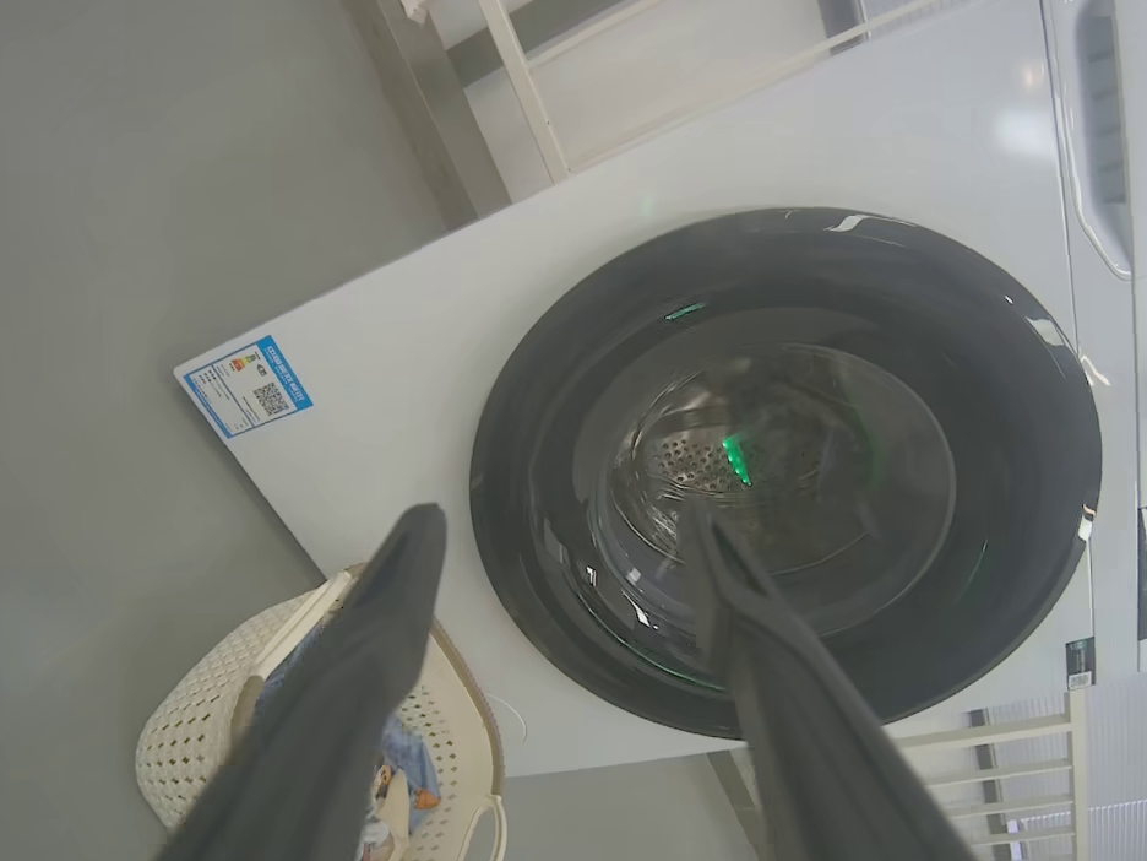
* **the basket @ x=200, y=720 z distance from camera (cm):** 41.9
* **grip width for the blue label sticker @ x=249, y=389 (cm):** 6.4
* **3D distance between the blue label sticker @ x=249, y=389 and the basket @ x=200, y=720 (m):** 0.260
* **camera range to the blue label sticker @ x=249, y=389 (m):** 0.512
